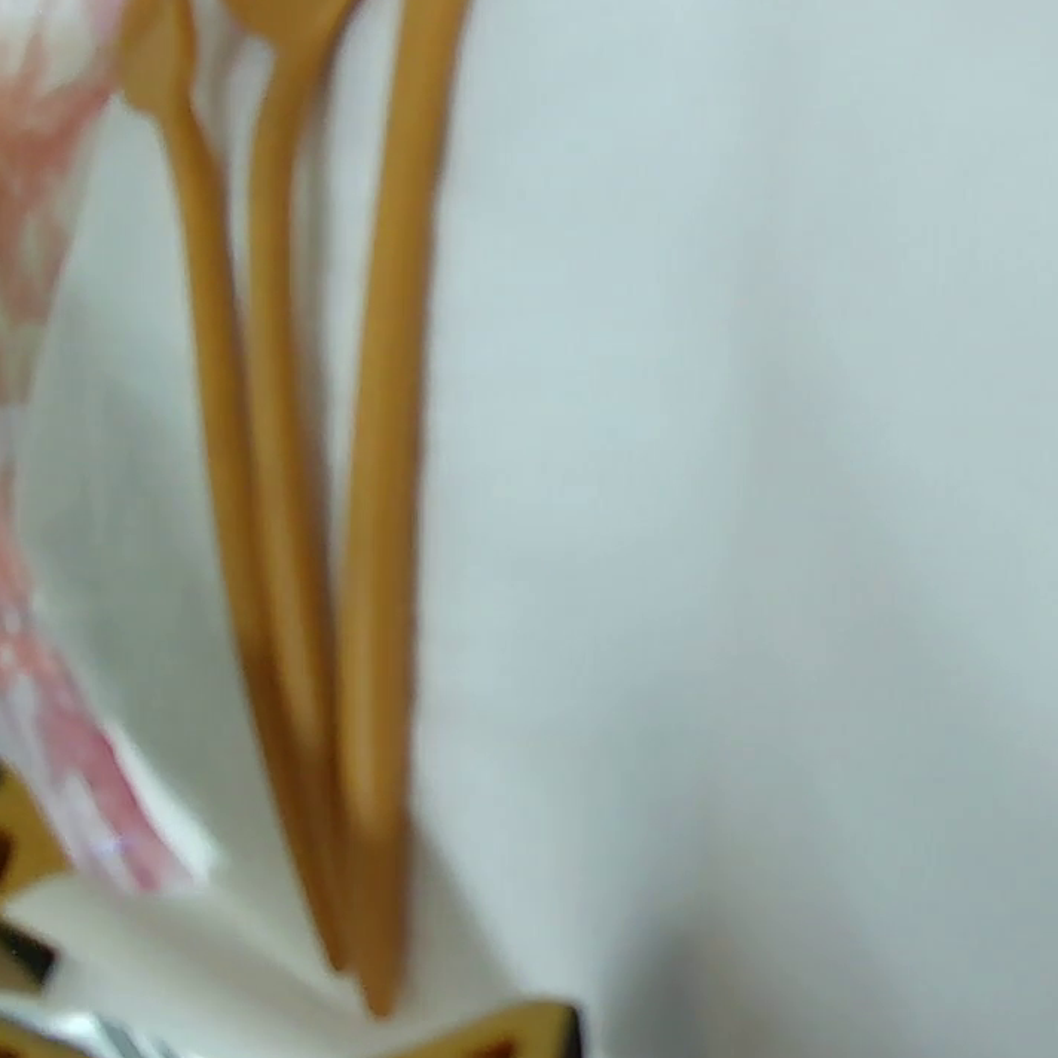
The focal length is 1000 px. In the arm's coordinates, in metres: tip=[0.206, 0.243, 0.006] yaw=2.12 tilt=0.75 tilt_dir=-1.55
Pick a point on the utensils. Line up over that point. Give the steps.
Utensils: pixel (393, 440)
Spot straight below the gripper: (704, 1029)
Gap right in the image ≈ -0.037 m
Gap up in the image ≈ 0.060 m
Image right, in the arm's axes = (cos(yaw), sin(yaw)) = (cos(2.12), sin(2.12)) = (-0.522, 0.853)
Image up, in the arm's axes = (-sin(yaw), cos(yaw)) = (-0.853, -0.522)
Move = gap right × image right + gap up × image up = -0.037 × (-0.522, 0.853) + 0.060 × (-0.853, -0.522) = (-0.032, -0.063) m
Goal = tip + move = (0.206, 0.243) + (-0.032, -0.063) = (0.174, 0.180) m
Length of the move = √((-0.032)² + (-0.063)²) = 0.071 m
Already lined up (within 0.02 m)? 0.071 ≥ 0.02, so no
